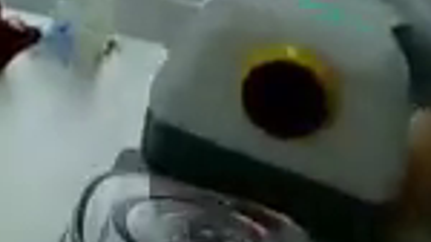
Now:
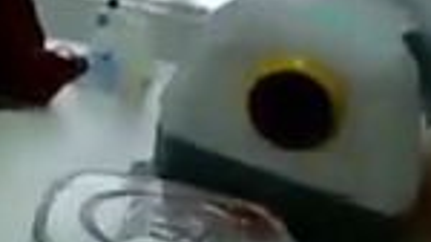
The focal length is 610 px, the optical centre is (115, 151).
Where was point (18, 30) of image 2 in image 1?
out of view
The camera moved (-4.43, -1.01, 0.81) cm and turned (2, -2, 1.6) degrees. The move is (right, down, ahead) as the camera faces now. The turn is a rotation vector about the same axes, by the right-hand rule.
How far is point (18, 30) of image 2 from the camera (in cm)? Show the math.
Same point in image 1: out of view, so can't triangulate
Depth ≈ 87.1 cm
